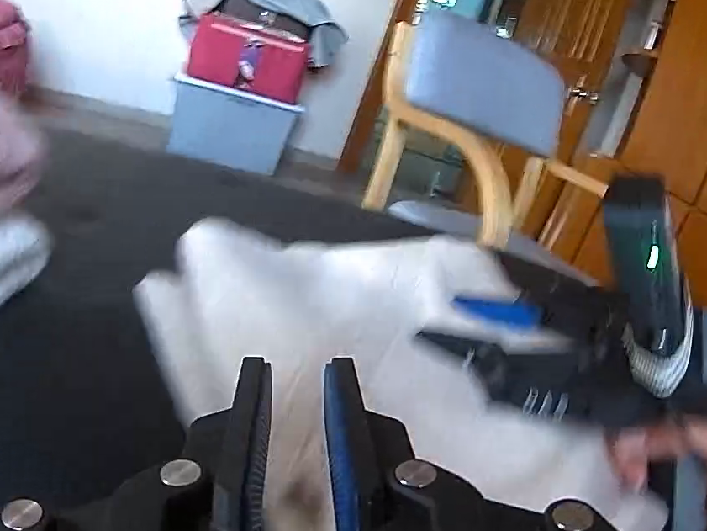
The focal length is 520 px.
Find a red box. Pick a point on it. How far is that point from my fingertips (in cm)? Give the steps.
Where the fingertips would meet: at (297, 367), depth ≈ 13.1 cm
Red box: at (240, 55), depth ≈ 206.0 cm
Ahead = object depth − fingertip depth = 206.0 − 13.1 = 192.9 cm
Right of the fingertips ≈ -24.1 cm
Down from the fingertips ≈ -77.4 cm
Total distance = √(ahead² + right² + down²) = √(192.9² + (-24.1)² + (-77.4)²) = 209.2 cm
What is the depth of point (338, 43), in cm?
211.7
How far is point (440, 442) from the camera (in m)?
0.212
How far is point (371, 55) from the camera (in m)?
2.529
